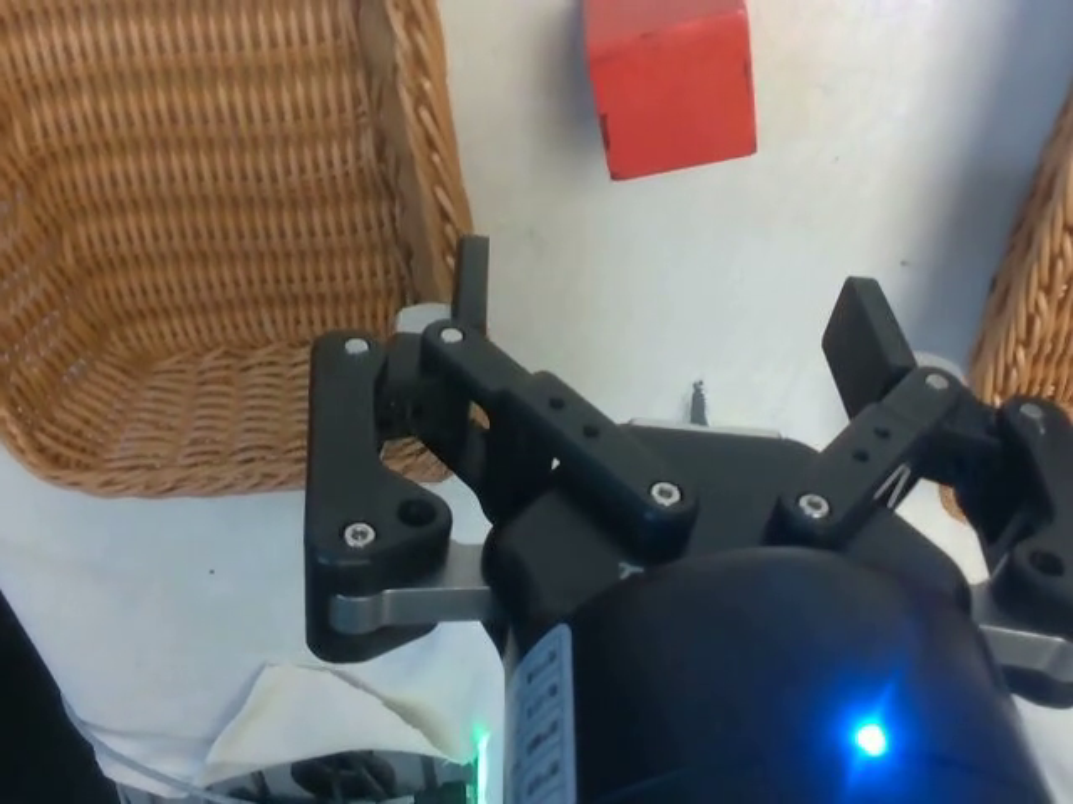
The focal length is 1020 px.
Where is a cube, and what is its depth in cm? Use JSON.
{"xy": [671, 86], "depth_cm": 31.1}
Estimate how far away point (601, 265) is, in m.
0.414
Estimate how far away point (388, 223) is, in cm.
38.8
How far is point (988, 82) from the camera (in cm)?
36.0
